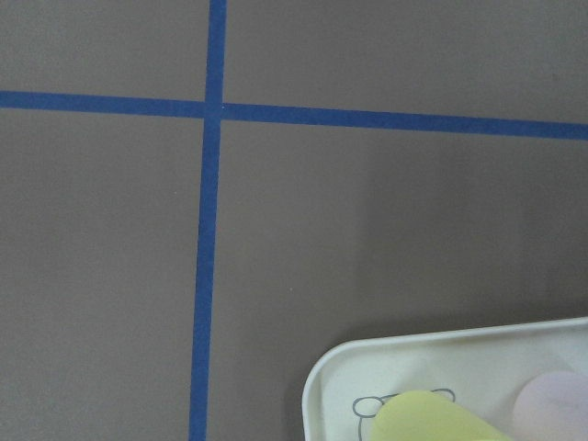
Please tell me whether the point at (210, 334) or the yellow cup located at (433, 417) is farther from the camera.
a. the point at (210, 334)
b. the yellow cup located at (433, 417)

a.

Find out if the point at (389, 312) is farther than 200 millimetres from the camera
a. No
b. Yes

b.

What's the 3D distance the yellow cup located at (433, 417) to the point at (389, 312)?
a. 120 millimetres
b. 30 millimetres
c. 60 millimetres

c.

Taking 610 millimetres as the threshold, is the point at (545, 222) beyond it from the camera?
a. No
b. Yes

a.

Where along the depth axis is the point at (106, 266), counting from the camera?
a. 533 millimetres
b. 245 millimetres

b.

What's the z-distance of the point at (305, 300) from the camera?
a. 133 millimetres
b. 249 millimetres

b.

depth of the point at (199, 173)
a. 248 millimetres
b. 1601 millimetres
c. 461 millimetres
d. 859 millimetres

a.

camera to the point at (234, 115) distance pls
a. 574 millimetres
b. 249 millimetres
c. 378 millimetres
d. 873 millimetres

b.

